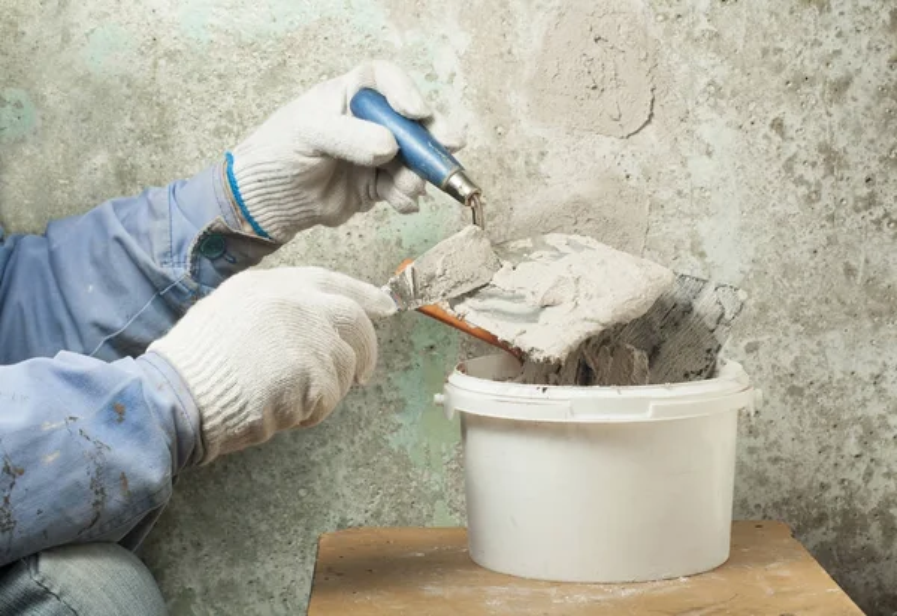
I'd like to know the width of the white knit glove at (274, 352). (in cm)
11.5cm
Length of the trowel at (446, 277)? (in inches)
14.3in
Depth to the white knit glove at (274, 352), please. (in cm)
116.9cm
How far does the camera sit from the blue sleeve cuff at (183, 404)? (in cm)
115.1cm
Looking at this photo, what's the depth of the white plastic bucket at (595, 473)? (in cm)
126.7cm
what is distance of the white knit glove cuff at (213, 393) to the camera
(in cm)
115.9cm
